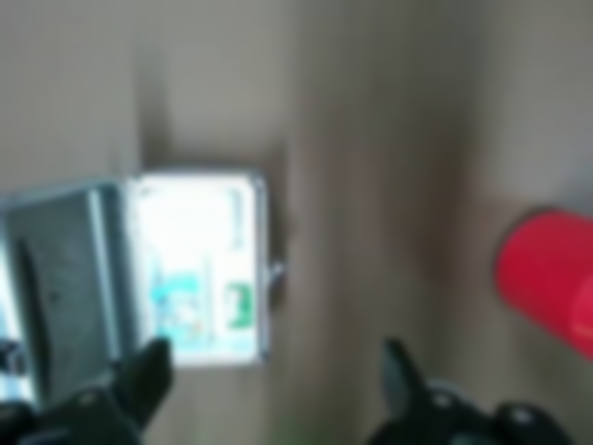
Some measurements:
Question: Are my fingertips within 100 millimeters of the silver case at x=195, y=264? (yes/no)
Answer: no

